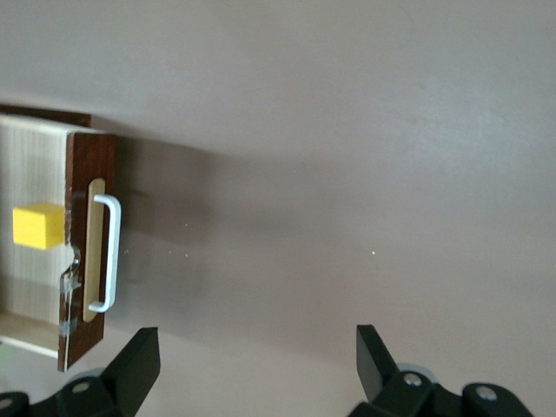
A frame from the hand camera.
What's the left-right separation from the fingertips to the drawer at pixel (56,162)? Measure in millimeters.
Left: 301 mm
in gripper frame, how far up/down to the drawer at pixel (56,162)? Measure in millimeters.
Up: 90 mm
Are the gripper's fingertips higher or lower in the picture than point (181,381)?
Higher
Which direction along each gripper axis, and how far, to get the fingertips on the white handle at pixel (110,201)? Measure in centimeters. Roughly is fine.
Left: 21 cm; up: 4 cm; forward: 28 cm
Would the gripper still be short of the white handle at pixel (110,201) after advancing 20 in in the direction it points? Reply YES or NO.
NO
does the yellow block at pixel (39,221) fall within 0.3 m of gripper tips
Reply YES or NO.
NO
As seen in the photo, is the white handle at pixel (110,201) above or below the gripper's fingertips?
Above
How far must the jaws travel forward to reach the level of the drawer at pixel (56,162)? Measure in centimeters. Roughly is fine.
32 cm
